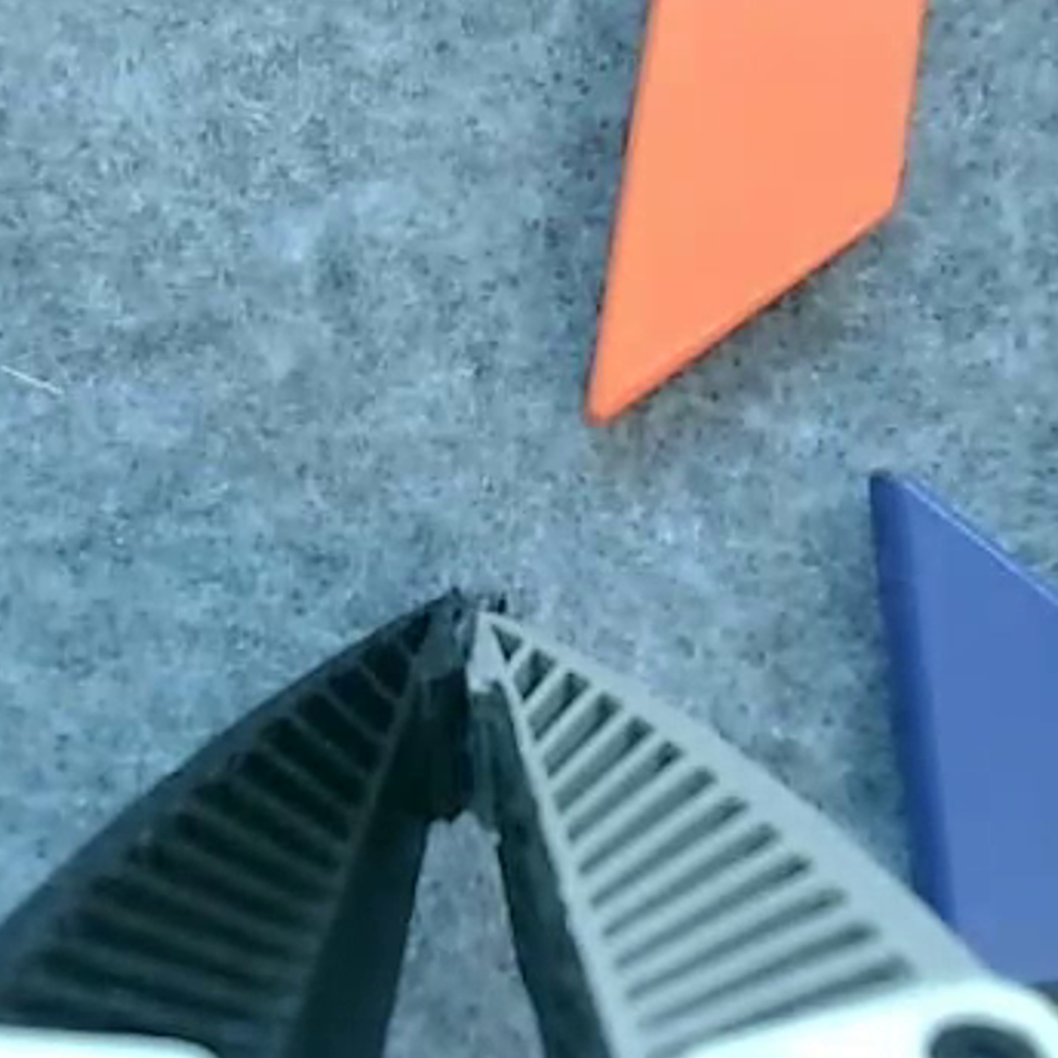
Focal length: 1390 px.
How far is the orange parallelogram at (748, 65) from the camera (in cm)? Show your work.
Physical span ≈ 2.4 cm
Endpoints: (643, 49), (911, 92)
Apparent span = √((911 - 643)² + (92 - 49)²) = 271 px
Depth = focal length × physical span / apparent span = 1390 × 2.4 / 271 = 12.3 cm
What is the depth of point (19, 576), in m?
0.132
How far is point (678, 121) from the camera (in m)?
0.125
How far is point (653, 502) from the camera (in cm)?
13.2
